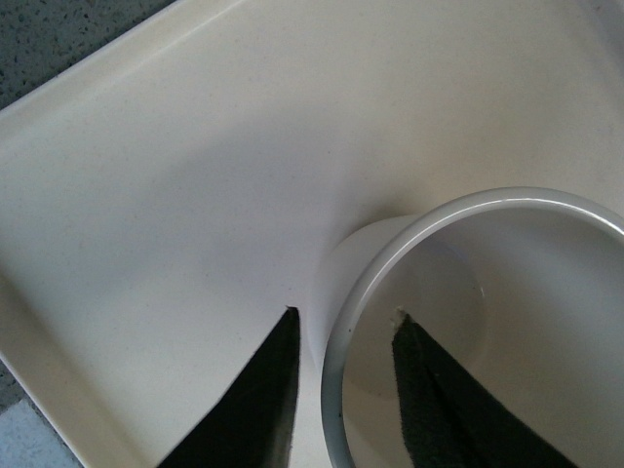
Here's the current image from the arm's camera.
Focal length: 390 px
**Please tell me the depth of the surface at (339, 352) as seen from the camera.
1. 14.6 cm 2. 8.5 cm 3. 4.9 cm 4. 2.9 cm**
2

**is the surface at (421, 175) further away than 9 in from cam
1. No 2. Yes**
1

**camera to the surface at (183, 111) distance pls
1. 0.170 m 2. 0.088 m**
1

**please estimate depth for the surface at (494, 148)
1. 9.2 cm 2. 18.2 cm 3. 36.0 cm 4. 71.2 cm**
2

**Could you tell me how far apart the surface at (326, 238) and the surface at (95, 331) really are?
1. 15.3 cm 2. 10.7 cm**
2

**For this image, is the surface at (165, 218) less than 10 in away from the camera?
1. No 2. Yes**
2

